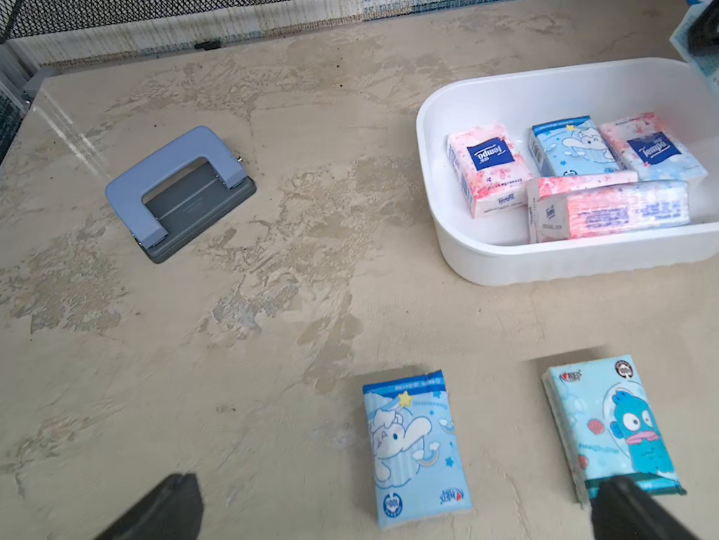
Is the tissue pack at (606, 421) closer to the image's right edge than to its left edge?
yes

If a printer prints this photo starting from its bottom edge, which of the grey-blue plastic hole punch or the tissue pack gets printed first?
the tissue pack

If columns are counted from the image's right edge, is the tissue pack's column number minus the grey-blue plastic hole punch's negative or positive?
negative

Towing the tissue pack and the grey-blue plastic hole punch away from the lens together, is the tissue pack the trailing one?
yes

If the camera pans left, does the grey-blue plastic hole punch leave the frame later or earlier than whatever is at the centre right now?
later

